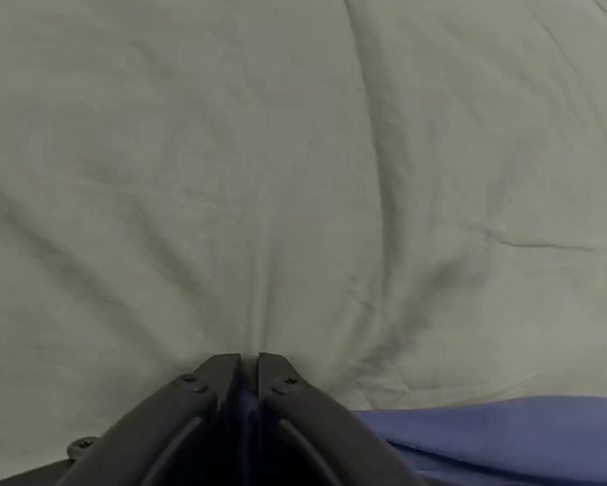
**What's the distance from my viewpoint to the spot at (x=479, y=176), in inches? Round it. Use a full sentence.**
The spot at (x=479, y=176) appears at a camera distance of 6 inches.

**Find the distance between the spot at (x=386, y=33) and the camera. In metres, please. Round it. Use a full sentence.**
The spot at (x=386, y=33) sits 0.17 metres from the camera.

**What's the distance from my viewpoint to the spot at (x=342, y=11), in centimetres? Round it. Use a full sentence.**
From the viewpoint of this photo, the spot at (x=342, y=11) is 17 centimetres away.

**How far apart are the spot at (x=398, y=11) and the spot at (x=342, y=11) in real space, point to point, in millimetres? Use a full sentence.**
The spot at (x=398, y=11) and the spot at (x=342, y=11) are 39 millimetres apart.

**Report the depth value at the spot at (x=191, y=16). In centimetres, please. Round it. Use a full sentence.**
The spot at (x=191, y=16) appears at a camera distance of 14 centimetres.

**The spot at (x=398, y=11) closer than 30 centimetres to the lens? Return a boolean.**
true

